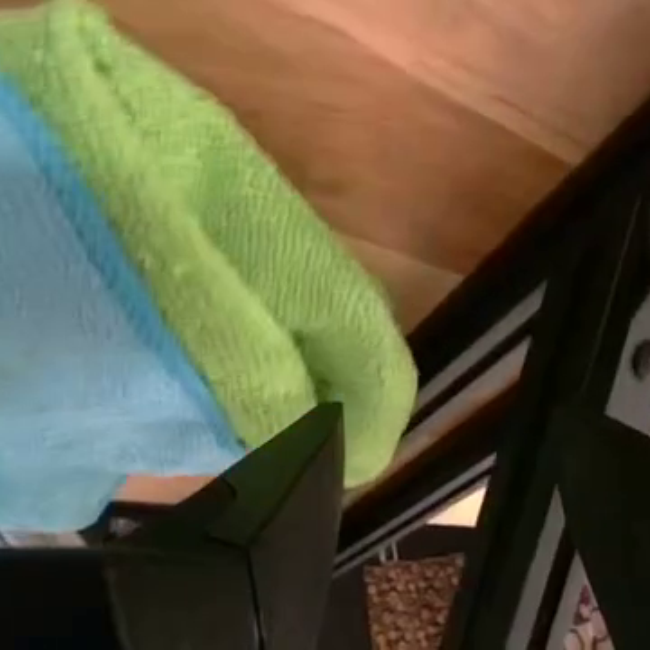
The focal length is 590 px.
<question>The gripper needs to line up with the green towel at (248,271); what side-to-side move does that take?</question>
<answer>4.0 cm to the left</answer>
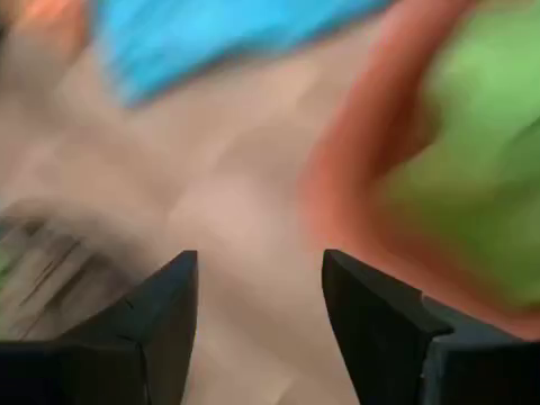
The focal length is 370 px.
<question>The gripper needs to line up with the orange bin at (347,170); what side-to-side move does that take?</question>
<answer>8.9 cm to the right</answer>
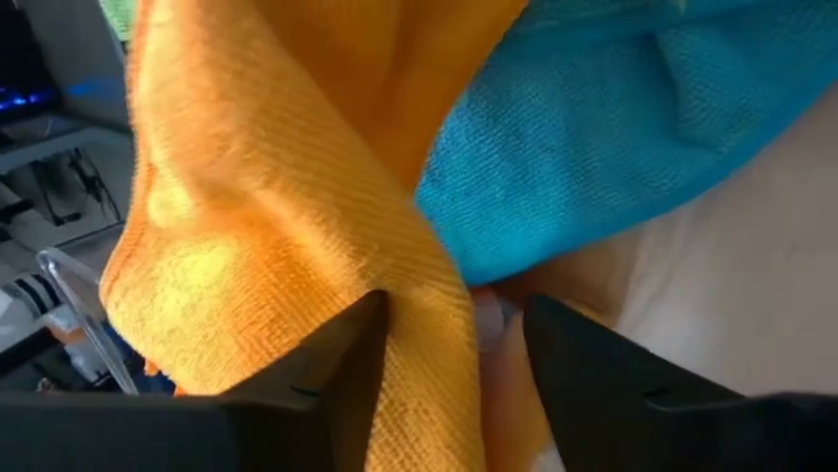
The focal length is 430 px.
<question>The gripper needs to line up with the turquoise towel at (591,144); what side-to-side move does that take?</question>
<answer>4.1 cm to the right</answer>
